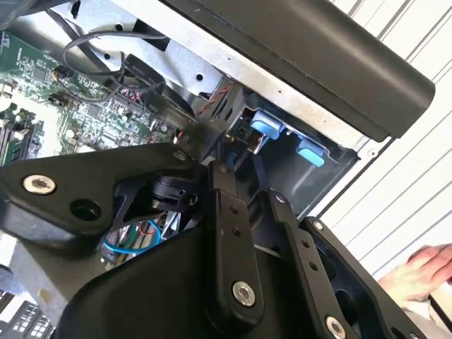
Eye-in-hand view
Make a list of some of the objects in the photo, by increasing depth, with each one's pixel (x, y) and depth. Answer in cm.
- blue plastic latch: [264, 124], 15.0 cm
- blue plastic latch: [311, 152], 15.6 cm
- black cable: [78, 42], 18.8 cm
- black cable: [85, 49], 27.5 cm
- black cable: [66, 90], 28.5 cm
- green circuit board: [20, 133], 28.8 cm
- green circuit board: [121, 121], 29.8 cm

